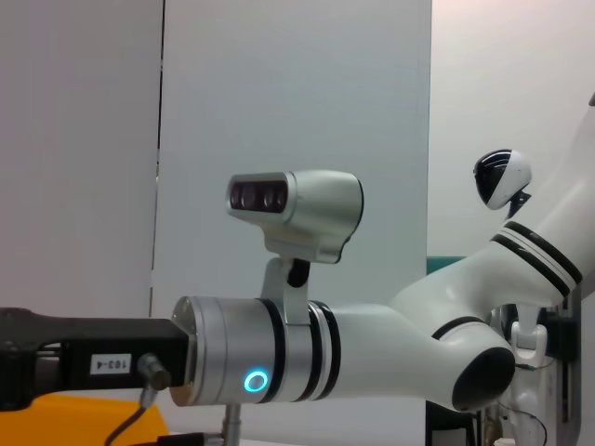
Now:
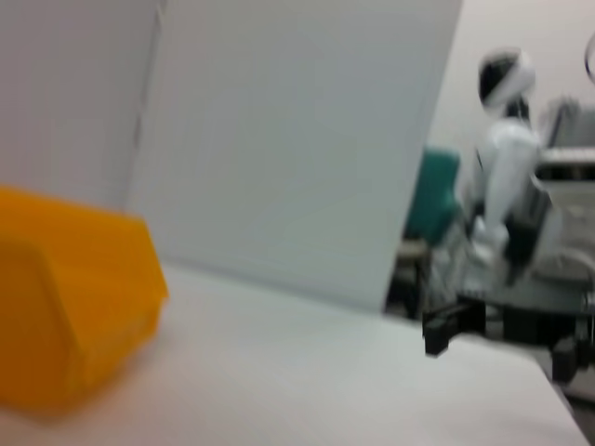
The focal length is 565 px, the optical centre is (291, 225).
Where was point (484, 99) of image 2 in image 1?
[487, 202]
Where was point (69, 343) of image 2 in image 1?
out of view
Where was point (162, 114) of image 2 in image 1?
[172, 284]
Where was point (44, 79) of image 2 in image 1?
[55, 278]
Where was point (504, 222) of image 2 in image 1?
[539, 320]
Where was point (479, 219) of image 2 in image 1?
[513, 321]
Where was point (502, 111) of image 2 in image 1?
[509, 211]
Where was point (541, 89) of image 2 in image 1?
[542, 182]
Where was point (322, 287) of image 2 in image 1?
[356, 432]
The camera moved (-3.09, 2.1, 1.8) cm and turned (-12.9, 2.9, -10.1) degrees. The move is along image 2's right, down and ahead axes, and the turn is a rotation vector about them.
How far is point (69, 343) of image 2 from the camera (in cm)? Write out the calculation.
In image 1: out of view, so can't triangulate
Depth ≈ 34.6 cm
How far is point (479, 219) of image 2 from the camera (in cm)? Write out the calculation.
In image 1: (513, 321)
Lens distortion: small
With the camera's turn undone = (513, 321) rotated by (12.9, -2.9, 10.1) degrees = (468, 226)
Disparity in x = 468 − 479 = -11 px
Pixels from centre = 468 − 291 = 177 px
Depth = (focal length × move right − pixels from centre × move ahead) ÷ disparity = (565 × (-3.09) − 177 × 1.8) ÷ (-11) = (-1745.85 − 318.6) ÷ (-11) = -2064.45 ÷ (-11) = 187.7 cm
